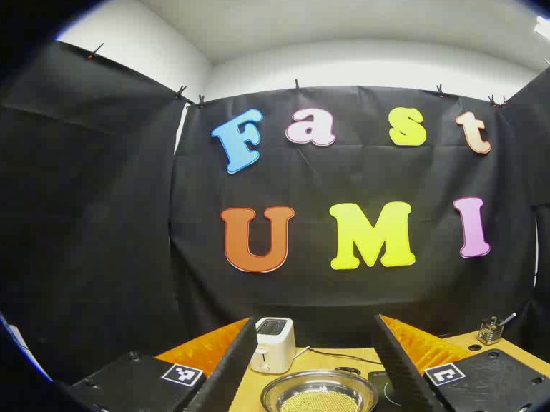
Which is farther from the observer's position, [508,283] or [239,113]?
[239,113]

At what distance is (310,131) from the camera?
1.047 m

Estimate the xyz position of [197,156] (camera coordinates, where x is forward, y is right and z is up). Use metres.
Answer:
(1.139, -0.415, 0.299)

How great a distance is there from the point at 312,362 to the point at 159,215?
0.934 m

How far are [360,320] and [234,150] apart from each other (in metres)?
1.049

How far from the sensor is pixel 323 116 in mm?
1053

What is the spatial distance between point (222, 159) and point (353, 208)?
68.0 cm

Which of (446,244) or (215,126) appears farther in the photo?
(215,126)

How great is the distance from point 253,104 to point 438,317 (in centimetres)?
150.6

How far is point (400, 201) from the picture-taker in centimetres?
84.7

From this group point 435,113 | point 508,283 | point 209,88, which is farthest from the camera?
point 209,88

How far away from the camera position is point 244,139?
1.114 m

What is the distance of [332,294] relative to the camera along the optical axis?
2.687ft

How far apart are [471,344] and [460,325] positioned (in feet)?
0.639

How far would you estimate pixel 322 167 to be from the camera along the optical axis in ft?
3.205

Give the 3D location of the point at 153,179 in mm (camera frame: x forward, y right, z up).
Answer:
(994, -596, 151)

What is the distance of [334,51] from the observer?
1697 millimetres

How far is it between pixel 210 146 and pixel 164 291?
2.691 ft

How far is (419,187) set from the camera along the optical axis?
83.0cm

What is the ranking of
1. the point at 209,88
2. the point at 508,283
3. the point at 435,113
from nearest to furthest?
the point at 508,283
the point at 435,113
the point at 209,88

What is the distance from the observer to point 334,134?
3.313 ft

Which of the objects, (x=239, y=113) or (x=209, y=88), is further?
(x=209, y=88)

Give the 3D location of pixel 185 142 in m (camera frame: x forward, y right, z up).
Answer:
(1.184, -0.517, 0.406)
